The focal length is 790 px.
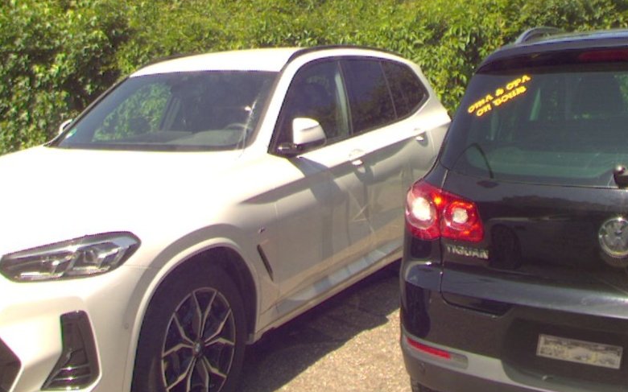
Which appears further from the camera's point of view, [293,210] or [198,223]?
[293,210]

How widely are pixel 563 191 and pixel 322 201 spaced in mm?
1917

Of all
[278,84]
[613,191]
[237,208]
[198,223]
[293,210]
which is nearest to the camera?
[613,191]

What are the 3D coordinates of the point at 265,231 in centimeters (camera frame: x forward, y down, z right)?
(385, 16, -24)

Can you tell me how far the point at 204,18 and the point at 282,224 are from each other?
24.1ft

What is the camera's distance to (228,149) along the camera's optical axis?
13.1ft

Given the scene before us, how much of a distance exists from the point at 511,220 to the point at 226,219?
145cm

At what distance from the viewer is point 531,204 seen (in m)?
2.58

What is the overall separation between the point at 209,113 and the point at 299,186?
161 cm

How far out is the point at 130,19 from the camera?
1060 cm

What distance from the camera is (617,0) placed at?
7.48 m

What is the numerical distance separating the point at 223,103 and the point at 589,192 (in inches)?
134

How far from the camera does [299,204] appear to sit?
4.20 m

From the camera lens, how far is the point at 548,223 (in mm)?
2537

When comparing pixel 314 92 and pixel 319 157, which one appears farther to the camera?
pixel 314 92

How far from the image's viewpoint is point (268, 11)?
11215 millimetres

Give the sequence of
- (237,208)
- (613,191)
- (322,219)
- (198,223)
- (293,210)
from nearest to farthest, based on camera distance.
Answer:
(613,191)
(198,223)
(237,208)
(293,210)
(322,219)

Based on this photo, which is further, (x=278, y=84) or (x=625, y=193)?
(x=278, y=84)

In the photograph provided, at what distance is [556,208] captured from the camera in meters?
2.59

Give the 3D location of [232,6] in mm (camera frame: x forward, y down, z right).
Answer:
(12405, -2922, -1313)

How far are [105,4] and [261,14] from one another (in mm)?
2252

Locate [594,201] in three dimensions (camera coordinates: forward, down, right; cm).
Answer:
(263, 1, 91)

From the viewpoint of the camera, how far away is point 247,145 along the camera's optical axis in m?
3.92
